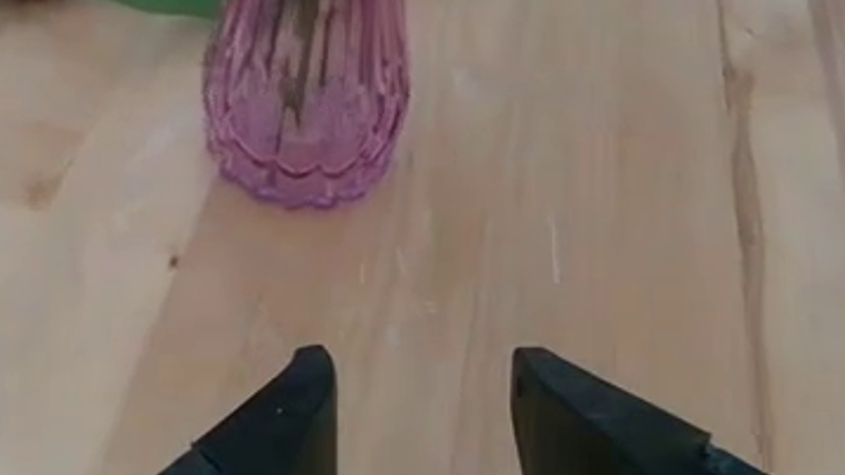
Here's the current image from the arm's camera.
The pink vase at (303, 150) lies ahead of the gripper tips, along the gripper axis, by 5.4 in.
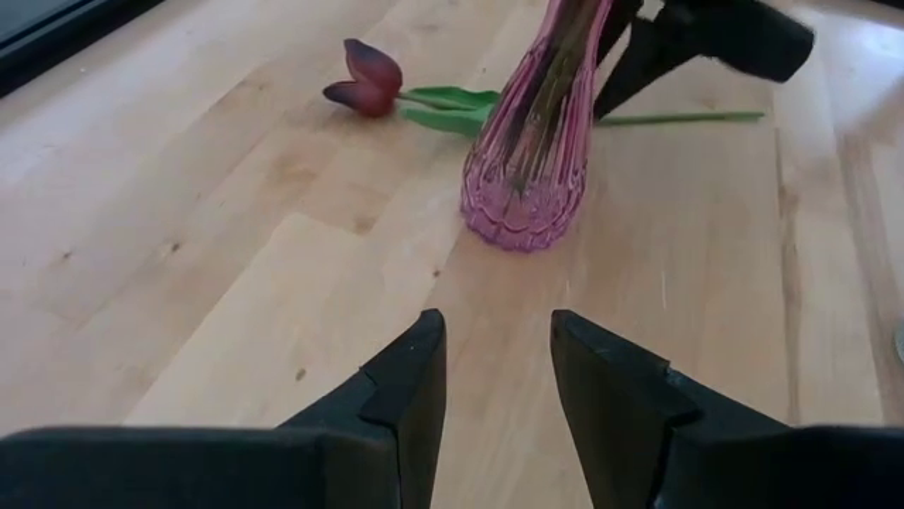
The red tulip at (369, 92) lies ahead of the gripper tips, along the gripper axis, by 8.8 in.
